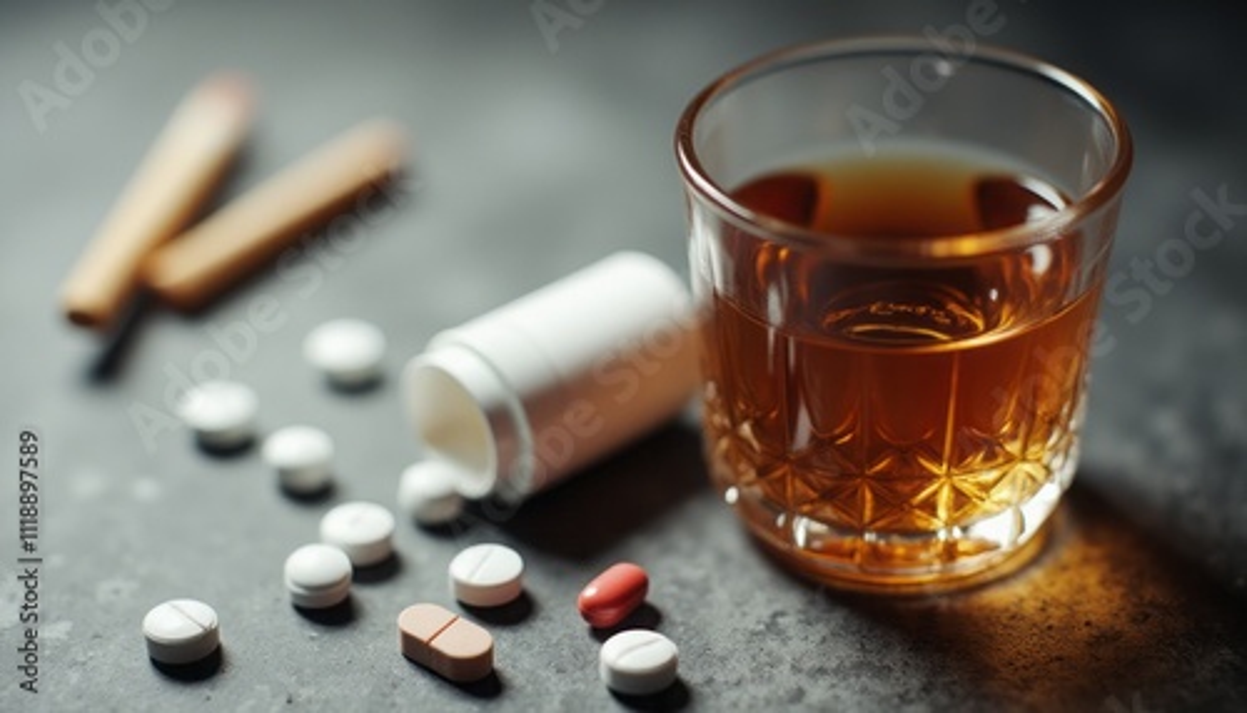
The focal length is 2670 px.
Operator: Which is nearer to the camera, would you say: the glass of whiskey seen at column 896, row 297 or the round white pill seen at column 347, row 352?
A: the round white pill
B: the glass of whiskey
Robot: B
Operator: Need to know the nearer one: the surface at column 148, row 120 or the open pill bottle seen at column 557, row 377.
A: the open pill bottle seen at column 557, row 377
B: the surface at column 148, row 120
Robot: A
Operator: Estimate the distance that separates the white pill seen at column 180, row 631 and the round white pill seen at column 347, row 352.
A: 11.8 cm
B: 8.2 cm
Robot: B
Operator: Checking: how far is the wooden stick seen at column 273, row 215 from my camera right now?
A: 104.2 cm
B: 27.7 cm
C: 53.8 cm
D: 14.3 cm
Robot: C
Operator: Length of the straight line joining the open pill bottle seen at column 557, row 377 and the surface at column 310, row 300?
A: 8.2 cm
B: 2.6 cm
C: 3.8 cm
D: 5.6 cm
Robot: A
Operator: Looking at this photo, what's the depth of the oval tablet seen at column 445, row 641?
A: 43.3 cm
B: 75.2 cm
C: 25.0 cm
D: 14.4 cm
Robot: A
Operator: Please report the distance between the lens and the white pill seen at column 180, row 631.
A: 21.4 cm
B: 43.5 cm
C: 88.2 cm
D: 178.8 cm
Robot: B
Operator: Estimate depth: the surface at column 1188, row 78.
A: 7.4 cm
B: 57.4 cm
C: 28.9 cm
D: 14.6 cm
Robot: B
